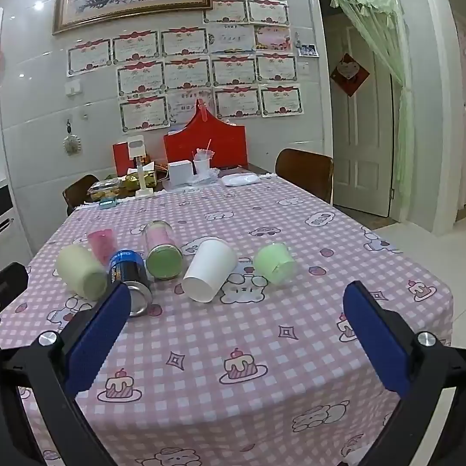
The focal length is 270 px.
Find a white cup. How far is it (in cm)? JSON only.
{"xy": [209, 270], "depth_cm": 38.3}
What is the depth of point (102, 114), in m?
1.30
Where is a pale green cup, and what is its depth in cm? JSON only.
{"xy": [81, 271], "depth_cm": 37.0}
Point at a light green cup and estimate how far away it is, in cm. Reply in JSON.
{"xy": [275, 263], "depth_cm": 39.1}
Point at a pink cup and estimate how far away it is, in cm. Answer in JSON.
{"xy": [100, 244], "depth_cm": 48.8}
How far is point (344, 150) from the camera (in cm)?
246.5
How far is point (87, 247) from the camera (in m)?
0.59
